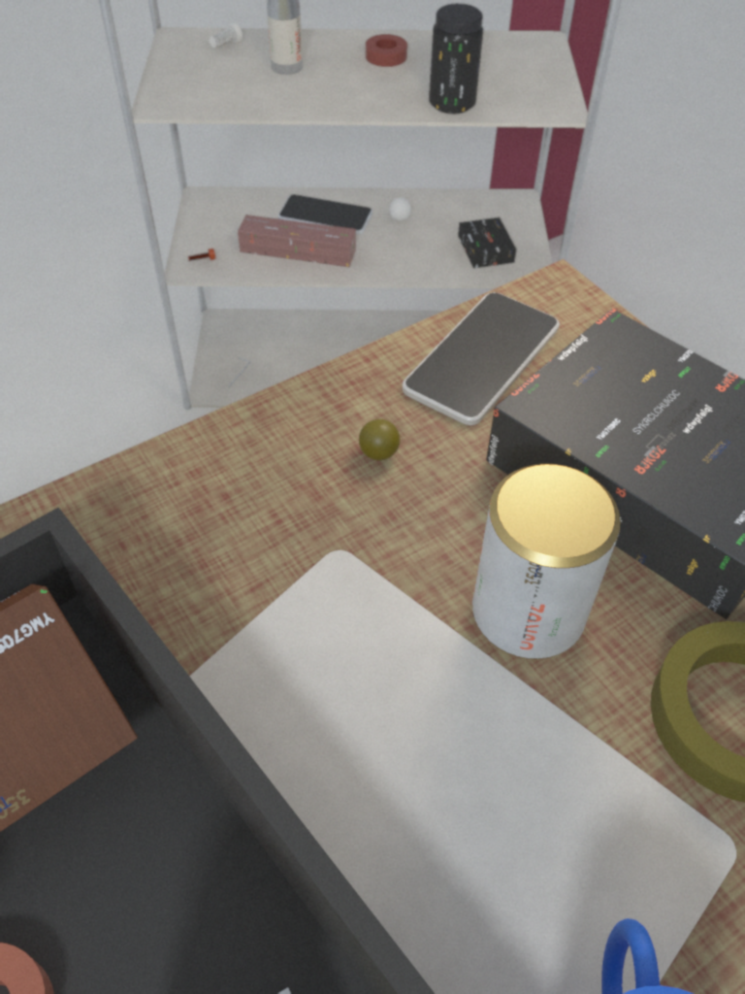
the spot at pixel (551, 177)/the can located at (543, 559) closer to camera: the can located at (543, 559)
shallower of the spot at pixel (289, 957) and the ball located at (379, 439): the spot at pixel (289, 957)
the spot at pixel (483, 388) depth from viewpoint: 72.9 centimetres
the phone located at (480, 358) camera distance: 75.1 centimetres
distance from camera to the spot at pixel (80, 518): 65.6 centimetres
